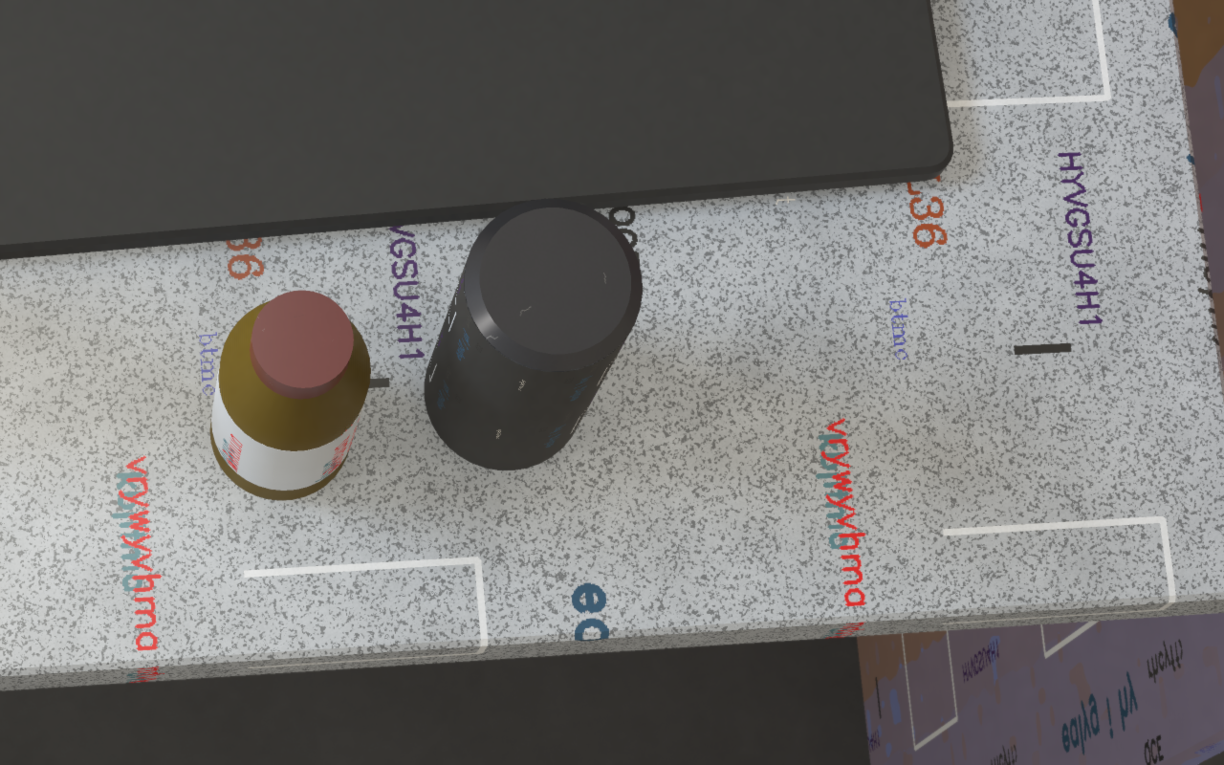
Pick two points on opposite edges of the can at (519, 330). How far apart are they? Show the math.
Actual span ≈ 5.2 cm
Endpoints: (450, 305), (611, 365)
Span in pixels = √((611 − 450)² + (365 − 305)²) = 172 px
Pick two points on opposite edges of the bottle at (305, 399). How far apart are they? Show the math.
Actual span ≈ 4.4 cm
Endpoints: (218, 374), (360, 415)
Span in pixels = √((360 − 218)² + (415 − 374)²) = 148 px
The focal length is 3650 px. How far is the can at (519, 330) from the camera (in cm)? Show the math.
Depth = focal length × actual span / span in pixels = 3650 × 5.2 / 172 = 110.3 cm
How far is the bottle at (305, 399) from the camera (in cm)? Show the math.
Depth = focal length × actual span / span in pixels = 3650 × 4.4 / 148 = 108.5 cm
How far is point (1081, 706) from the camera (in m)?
1.647
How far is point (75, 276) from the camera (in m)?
1.189
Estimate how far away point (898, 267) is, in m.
1.231
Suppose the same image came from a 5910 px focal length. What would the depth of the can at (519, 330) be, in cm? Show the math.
Depth = focal length × actual span / span in pixels = 5910 × 5.2 / 172 = 178.7 cm
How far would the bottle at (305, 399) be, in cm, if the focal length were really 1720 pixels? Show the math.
Depth = focal length × actual span / span in pixels = 1720 × 4.4 / 148 = 51.1 cm
